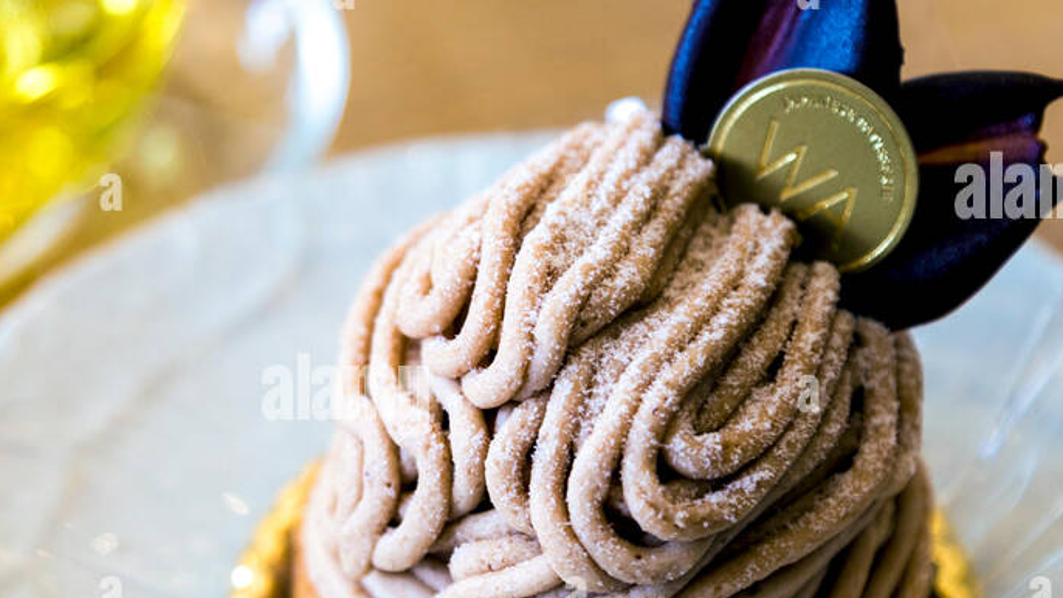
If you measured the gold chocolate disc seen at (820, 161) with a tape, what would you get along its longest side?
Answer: approximately 0.8 in
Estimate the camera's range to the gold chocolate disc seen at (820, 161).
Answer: approximately 11.0 in
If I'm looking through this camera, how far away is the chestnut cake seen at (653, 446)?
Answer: approximately 10.6 in
